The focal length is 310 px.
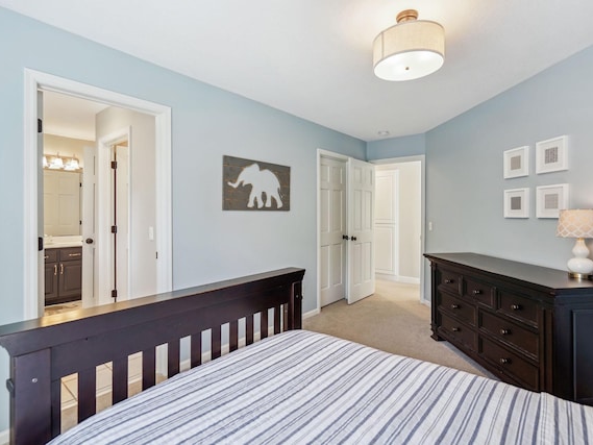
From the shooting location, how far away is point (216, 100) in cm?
279

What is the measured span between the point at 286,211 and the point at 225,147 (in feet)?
3.32

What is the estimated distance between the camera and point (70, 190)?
4.88 meters

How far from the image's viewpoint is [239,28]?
1.91 m

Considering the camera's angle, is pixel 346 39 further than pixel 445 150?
No

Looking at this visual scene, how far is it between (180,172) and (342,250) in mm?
2728

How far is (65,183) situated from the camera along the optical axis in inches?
190

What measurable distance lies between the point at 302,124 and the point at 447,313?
2.57m

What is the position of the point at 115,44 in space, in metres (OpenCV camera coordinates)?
(-1.20, -1.18, 2.10)

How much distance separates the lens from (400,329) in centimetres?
344

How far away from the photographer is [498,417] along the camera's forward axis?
0.90 m

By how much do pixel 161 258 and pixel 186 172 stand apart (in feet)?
2.38

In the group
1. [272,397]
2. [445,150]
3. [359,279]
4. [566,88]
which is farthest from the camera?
[359,279]

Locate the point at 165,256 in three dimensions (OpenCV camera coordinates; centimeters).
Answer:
(-104, 27, 249)

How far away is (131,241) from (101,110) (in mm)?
1607

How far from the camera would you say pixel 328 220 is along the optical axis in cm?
428

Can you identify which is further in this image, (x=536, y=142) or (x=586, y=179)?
(x=536, y=142)

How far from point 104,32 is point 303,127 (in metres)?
2.18

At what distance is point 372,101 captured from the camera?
3.10 meters

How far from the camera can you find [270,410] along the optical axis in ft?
3.14

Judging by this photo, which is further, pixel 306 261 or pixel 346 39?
pixel 306 261

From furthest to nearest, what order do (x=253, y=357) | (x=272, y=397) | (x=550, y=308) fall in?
(x=550, y=308) > (x=253, y=357) > (x=272, y=397)

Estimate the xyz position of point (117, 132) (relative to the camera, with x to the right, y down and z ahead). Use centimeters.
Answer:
(-186, -93, 329)
